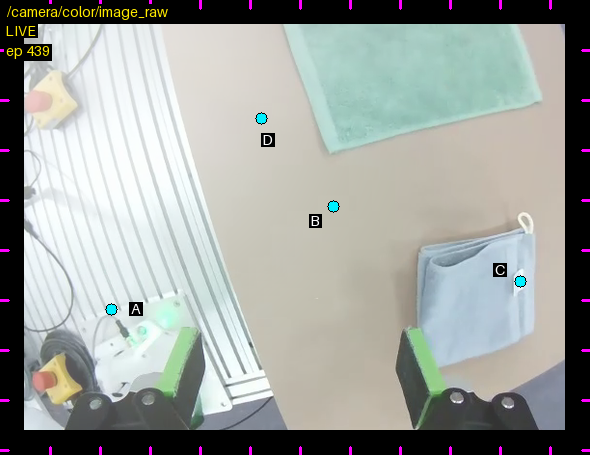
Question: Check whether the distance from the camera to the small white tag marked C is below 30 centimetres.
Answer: no

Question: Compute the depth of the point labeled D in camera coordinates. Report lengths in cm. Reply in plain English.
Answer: 39.3 centimetres or so.

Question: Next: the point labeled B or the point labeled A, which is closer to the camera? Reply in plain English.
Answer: Looks like the point labeled B.

